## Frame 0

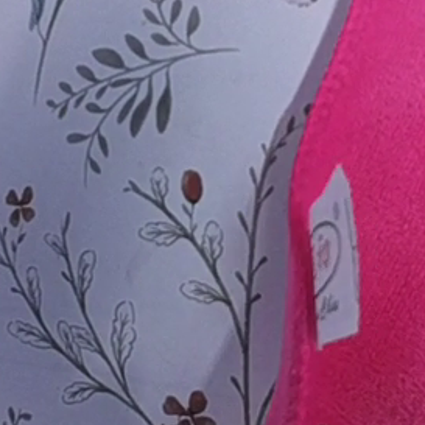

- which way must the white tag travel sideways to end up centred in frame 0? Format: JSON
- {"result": "left"}
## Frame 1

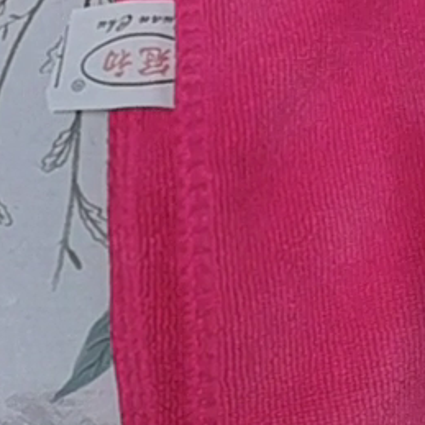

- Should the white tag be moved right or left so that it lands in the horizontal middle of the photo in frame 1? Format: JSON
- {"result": "right"}
